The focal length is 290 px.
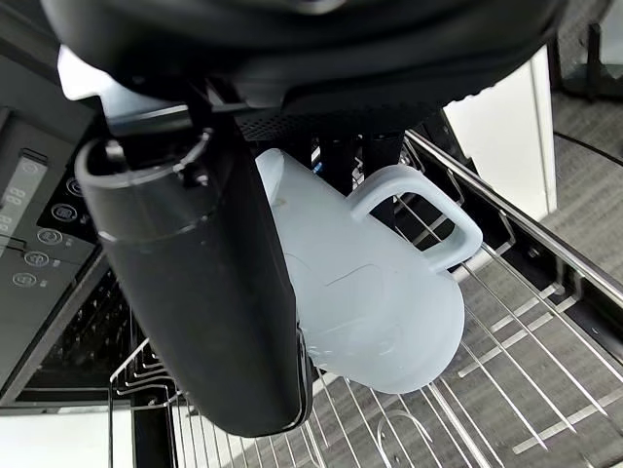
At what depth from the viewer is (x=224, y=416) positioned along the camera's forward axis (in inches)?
3.07

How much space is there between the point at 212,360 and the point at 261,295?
0.75 inches

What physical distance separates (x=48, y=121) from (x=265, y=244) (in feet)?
0.640

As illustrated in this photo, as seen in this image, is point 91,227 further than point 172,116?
Yes

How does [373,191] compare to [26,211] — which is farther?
[26,211]

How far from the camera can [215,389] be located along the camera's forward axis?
7.3 centimetres

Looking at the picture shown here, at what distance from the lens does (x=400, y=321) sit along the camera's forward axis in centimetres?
12.9

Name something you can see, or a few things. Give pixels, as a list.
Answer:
- mug (380, 292)

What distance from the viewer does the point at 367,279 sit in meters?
0.118

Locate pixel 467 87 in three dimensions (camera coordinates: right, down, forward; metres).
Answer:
(0.031, -0.031, 0.058)

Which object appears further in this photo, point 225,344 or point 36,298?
point 36,298

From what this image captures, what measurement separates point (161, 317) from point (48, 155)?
0.196 metres

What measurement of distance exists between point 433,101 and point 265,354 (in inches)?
2.74

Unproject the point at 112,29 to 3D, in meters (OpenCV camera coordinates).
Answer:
(-0.029, -0.031, 0.043)

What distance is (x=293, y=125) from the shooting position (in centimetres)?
7.9

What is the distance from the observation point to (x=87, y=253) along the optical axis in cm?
23.7

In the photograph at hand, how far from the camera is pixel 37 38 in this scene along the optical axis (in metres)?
0.148

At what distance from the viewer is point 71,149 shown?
0.617 ft
